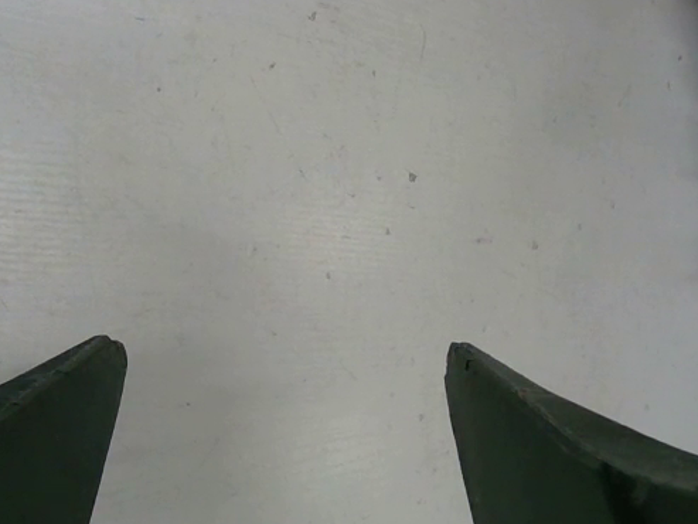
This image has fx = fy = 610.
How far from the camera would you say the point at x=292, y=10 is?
267 mm
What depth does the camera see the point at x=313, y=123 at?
269 mm
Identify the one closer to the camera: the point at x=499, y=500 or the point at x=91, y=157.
The point at x=499, y=500
